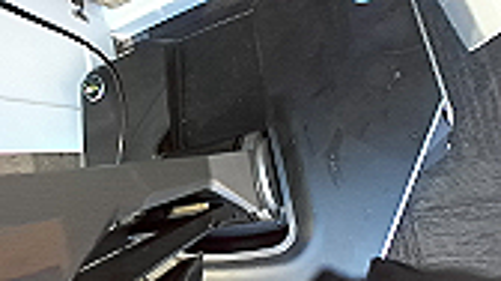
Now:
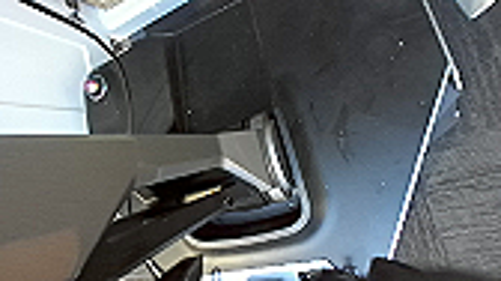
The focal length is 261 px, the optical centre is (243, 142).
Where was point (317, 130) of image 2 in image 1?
[309, 151]
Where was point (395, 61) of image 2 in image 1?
[391, 90]
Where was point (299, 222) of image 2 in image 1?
[284, 243]
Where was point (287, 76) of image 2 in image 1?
[284, 95]
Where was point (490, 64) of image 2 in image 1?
[485, 97]
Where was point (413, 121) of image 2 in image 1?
[404, 151]
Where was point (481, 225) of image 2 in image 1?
[464, 255]
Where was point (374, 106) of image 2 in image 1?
[367, 133]
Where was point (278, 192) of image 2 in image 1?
[266, 214]
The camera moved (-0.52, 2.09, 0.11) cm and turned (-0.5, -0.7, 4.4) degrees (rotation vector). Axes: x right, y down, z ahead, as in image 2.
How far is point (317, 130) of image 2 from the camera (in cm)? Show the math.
Same point in image 1: (309, 151)
Lens distortion: small
Without the rotation = (309, 151) rotated by (0.5, 0.7, -4.4) degrees = (313, 144)
Parallax in y = 144 - 130 = 14 px
Pixels from centre = 144 - 142 = 2 px
Depth = (focal length * move down - pixels from centre * move ahead) / parallax = (261 * 2.09 - 2 * 0.11) / 14 = (545.49 - 0.22) / 14 = 545.27 / 14 = 38.9 cm
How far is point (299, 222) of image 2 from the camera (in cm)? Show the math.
Same point in image 1: (284, 243)
Lens distortion: small
Without the rotation = (284, 243) rotated by (0.5, 0.7, -4.4) degrees = (295, 237)
Parallax in y = 237 - 222 = 15 px
Pixels from centre = 237 - 142 = 95 px
Depth = (focal length * move down - pixels from centre * move ahead) / parallax = (261 * 2.09 - 95 * 0.11) / 15 = (545.49 - 10.45) / 15 = 535.04 / 15 = 35.7 cm
